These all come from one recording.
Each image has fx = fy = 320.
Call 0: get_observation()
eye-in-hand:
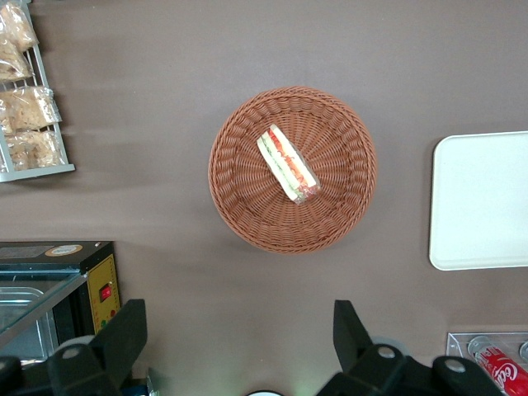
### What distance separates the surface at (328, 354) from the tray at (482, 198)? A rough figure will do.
45 cm

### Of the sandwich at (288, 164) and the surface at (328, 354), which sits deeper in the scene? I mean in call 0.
The surface at (328, 354)

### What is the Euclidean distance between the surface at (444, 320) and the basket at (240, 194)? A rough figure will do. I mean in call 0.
50 cm

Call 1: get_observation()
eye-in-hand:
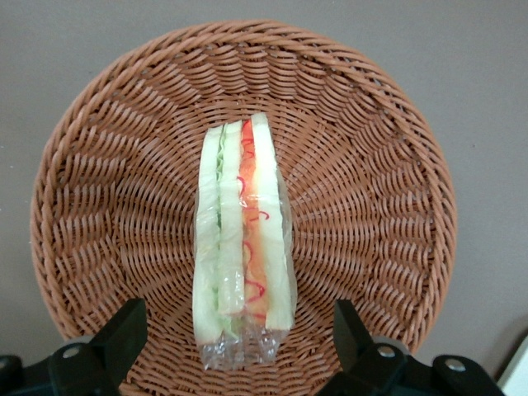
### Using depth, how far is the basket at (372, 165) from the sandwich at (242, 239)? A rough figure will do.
14 cm

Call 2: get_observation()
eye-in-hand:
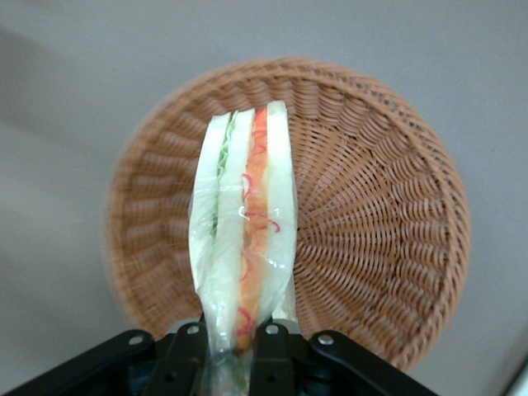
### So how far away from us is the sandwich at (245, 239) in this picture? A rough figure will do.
14 cm

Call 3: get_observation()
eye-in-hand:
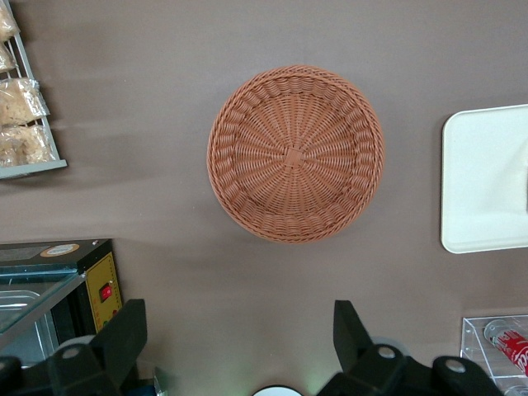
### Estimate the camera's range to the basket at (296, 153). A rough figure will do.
57 cm

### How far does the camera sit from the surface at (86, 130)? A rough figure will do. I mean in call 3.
58 cm

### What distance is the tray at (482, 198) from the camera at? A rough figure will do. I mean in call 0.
61 cm

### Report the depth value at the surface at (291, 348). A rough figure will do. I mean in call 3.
68 cm

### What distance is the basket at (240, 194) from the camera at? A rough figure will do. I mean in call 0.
61 cm

